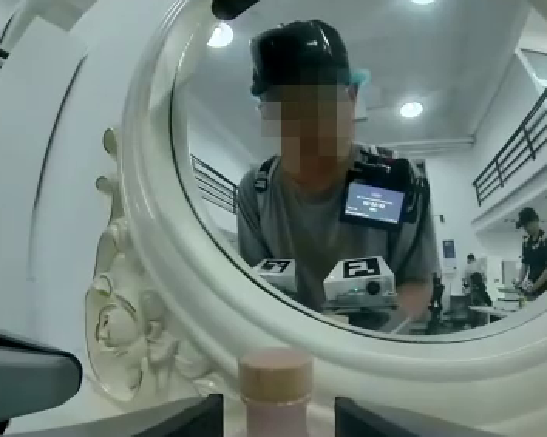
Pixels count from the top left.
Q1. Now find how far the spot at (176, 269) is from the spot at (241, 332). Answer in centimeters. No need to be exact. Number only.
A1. 6

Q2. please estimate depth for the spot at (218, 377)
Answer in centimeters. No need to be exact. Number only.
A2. 13

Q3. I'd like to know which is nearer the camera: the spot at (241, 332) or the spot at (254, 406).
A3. spot at (254, 406)

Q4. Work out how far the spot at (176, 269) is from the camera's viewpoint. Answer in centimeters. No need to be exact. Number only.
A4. 15

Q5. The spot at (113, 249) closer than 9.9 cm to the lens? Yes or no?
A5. No.

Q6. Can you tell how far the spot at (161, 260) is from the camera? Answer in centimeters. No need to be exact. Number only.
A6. 15

